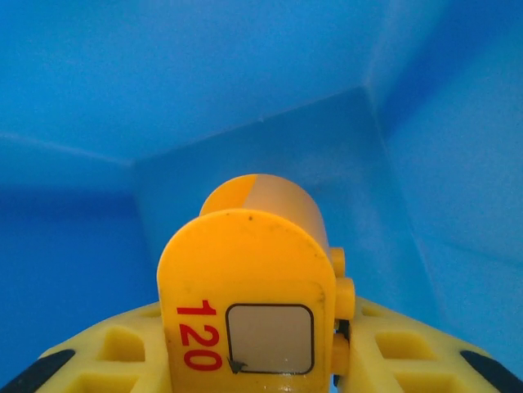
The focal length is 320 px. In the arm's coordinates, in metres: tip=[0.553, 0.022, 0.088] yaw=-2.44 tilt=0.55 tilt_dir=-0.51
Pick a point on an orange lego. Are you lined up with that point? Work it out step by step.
Orange lego: pixel (248, 270)
Going straight down, the gripper lands at: (266, 314)
Error right in the image ≈ 0.004 m
Error up in the image ≈ 0.019 m
Image right, in the arm's axes = (cos(yaw), sin(yaw)) = (cos(-2.44), sin(-2.44)) = (-0.764, -0.645)
Image up, in the arm's axes = (-sin(yaw), cos(yaw)) = (0.645, -0.764)
Move = error right * image right + error up * image up = 0.004 * (-0.764, -0.645) + 0.019 * (0.645, -0.764) = (0.009, -0.017) m
Target = tip + move = (0.553, 0.022) + (0.009, -0.017) = (0.562, 0.005) m
Length of the move = sqrt(0.009^2 + (-0.017)^2) = 0.019 m
Lined up (within 0.02 m)? 0.019 < 0.02, so yes
